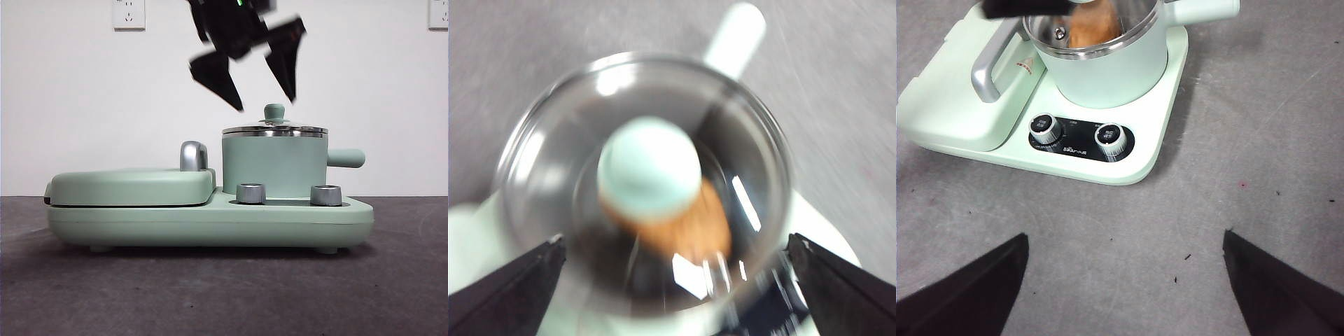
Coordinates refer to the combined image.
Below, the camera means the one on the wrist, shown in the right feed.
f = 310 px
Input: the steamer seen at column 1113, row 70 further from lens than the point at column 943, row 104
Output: no
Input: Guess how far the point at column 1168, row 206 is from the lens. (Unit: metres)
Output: 0.370
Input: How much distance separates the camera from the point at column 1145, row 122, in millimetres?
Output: 368
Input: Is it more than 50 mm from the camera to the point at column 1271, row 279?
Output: yes
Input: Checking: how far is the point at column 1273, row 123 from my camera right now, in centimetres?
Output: 39.8
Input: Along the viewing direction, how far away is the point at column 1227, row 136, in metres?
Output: 0.400
